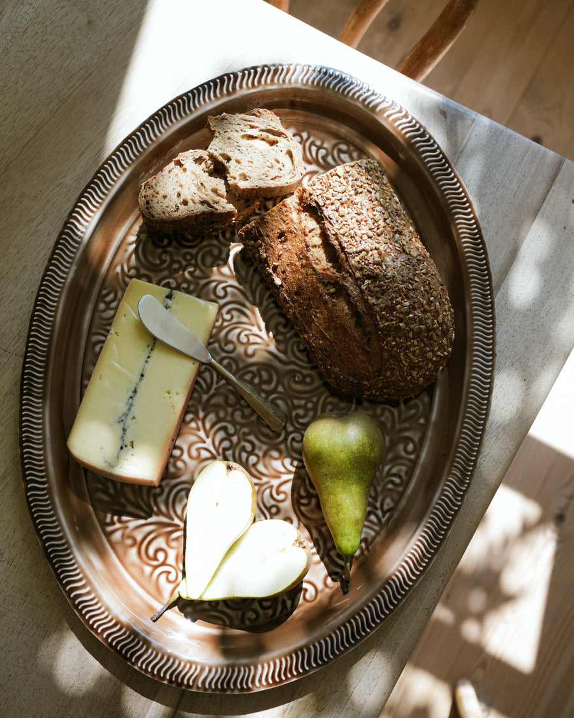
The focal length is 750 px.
Q1. Judging from the image, how far is the cheese knife seen at (201, 353) from the halved pear seen at (214, 521)?
A1. 118 mm

Q2. What's the z-distance of the crusty bread crust seen at (356, 282) from the camera?
A2. 504 mm

Q3. Next, the distance between the oval enamel platter seen at (218, 423) and the crusty bread crust seen at (356, 282).
A3. 142 mm

Q4. Distance of the oval enamel platter seen at (218, 423) from the lens?
A4. 542 mm

